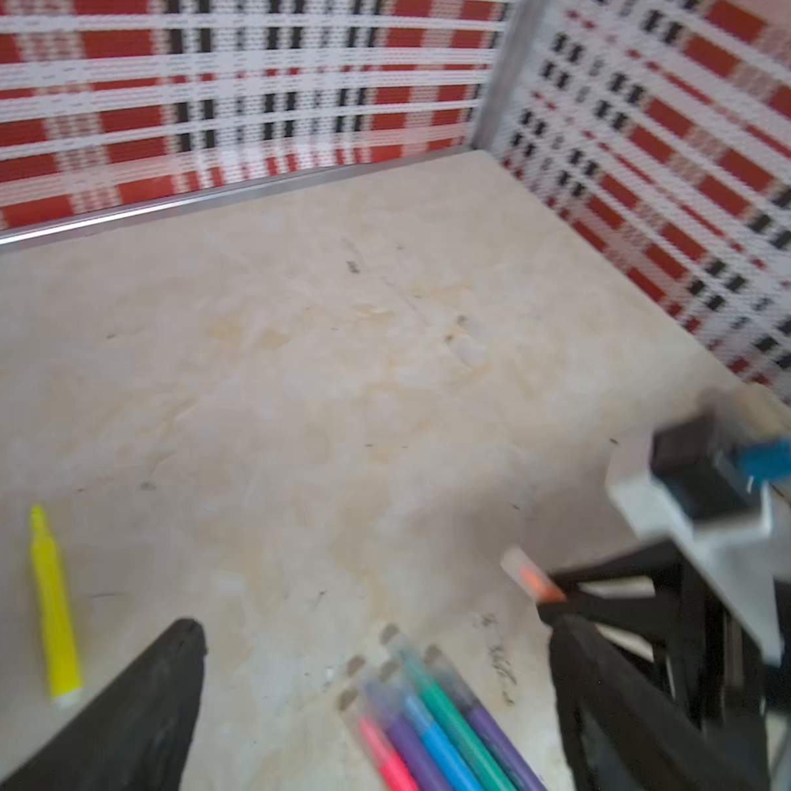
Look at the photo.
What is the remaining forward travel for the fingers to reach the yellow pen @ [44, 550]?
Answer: 0.155 meters
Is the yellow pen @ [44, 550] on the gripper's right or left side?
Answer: left
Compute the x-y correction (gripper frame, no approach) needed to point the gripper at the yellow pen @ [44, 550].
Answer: left 0.218 meters and down 0.133 meters
